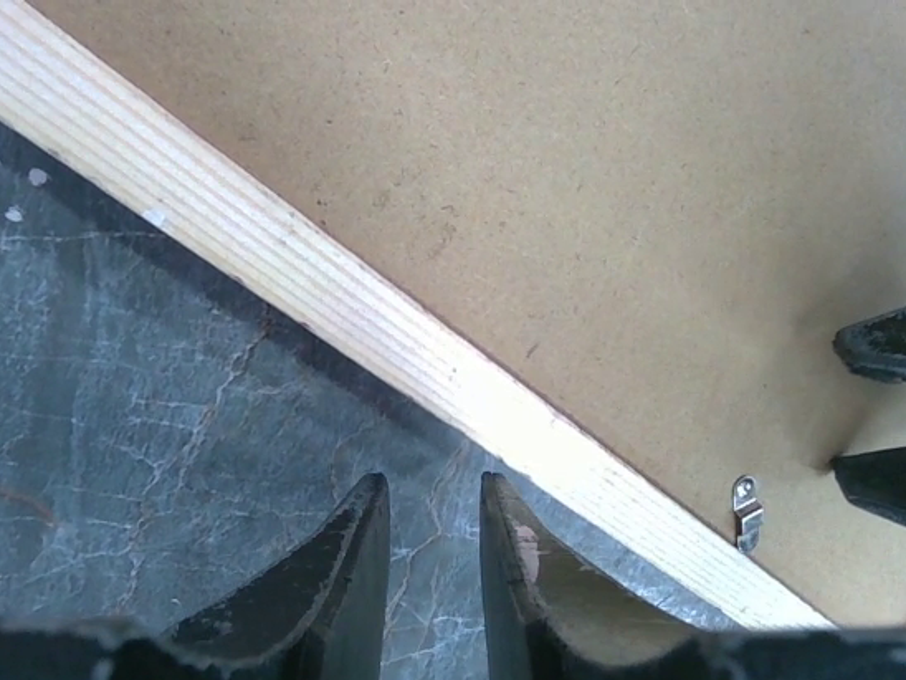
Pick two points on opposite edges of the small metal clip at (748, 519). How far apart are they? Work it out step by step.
Actual span ≈ 2.2 cm
Opposite edges: (748, 475), (748, 553)
Apparent span = 553 - 475 = 78 px
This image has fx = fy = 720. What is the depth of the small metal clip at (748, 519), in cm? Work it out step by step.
Depth = focal length * actual span / apparent span = 720 * 2.2 / 78 = 20.3 cm
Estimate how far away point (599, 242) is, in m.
0.152
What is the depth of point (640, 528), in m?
0.167
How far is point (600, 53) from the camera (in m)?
0.143
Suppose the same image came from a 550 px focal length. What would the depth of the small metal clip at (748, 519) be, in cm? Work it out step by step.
Depth = focal length * actual span / apparent span = 550 * 2.2 / 78 = 15.5 cm
